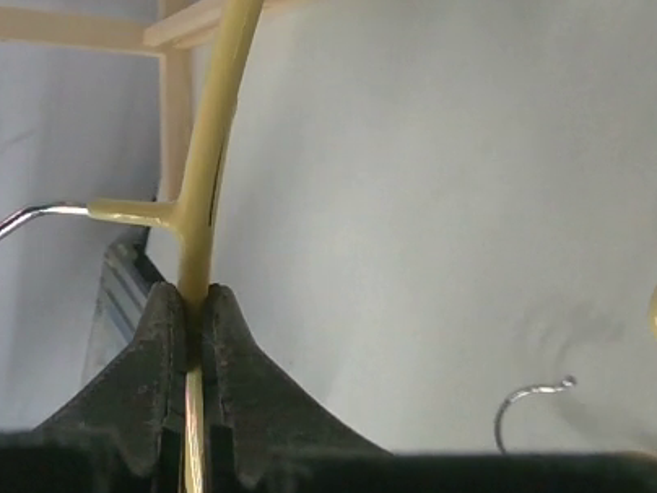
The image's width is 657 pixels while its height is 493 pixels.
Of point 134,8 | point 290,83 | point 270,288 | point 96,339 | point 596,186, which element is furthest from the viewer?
point 96,339

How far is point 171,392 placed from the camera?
9.0cm

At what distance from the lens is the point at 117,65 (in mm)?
629

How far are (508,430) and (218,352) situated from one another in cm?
29.6

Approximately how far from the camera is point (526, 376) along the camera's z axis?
36.0 centimetres

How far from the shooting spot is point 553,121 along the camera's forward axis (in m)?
0.338

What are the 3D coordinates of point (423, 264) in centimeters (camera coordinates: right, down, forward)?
(5.0, 0.9, 40.3)

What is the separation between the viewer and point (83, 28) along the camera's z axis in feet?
1.697

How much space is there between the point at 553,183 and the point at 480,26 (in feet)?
0.287

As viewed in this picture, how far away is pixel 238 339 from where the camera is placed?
109 millimetres

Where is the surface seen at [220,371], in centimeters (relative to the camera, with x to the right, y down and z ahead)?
(-1.5, 1.7, 9.5)

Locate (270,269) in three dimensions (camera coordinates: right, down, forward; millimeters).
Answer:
(-44, 16, 510)

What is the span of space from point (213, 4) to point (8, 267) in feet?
1.213

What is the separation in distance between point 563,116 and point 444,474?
323 mm

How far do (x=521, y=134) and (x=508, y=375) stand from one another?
117 millimetres

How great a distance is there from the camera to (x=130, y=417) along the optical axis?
7.7 centimetres

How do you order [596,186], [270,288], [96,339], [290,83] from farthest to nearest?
[96,339], [270,288], [290,83], [596,186]

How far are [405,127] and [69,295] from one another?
18.99 inches

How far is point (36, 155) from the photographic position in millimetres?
628

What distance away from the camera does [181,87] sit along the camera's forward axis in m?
0.573

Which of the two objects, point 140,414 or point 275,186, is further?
point 275,186

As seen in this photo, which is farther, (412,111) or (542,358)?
(412,111)

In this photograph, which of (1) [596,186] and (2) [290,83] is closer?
(1) [596,186]
